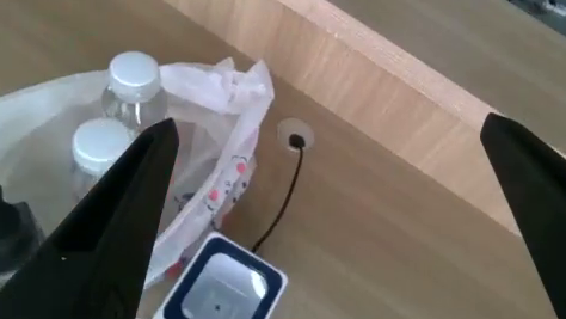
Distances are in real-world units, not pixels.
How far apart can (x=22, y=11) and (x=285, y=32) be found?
1.204 feet

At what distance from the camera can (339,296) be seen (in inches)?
18.33

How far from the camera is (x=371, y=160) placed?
1.903 ft

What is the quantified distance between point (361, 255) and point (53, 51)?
1.599 feet

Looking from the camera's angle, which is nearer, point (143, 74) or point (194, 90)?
point (143, 74)

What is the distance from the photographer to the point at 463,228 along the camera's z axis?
563 mm

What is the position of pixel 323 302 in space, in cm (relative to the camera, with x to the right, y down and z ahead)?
(4.8, 16.7, 45.8)

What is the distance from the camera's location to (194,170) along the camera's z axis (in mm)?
485

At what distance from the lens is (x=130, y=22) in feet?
1.92

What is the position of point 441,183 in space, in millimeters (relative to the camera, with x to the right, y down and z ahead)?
(240, 36, 580)

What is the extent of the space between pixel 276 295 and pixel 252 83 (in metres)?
0.24

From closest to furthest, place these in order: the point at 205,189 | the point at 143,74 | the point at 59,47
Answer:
1. the point at 143,74
2. the point at 205,189
3. the point at 59,47

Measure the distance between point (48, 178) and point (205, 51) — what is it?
0.28 metres

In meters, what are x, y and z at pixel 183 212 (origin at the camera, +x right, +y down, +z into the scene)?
(-0.097, 0.051, 0.387)

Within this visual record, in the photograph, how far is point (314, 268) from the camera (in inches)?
18.79

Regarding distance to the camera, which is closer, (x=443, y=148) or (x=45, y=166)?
(x=45, y=166)

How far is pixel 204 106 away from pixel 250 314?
24.6cm

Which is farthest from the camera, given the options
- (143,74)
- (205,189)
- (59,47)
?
(59,47)

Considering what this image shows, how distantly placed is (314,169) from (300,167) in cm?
2.1

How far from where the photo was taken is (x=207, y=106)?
475 millimetres

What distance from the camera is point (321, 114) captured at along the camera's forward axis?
1.956ft

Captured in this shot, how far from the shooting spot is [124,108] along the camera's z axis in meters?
0.33

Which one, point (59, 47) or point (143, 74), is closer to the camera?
point (143, 74)
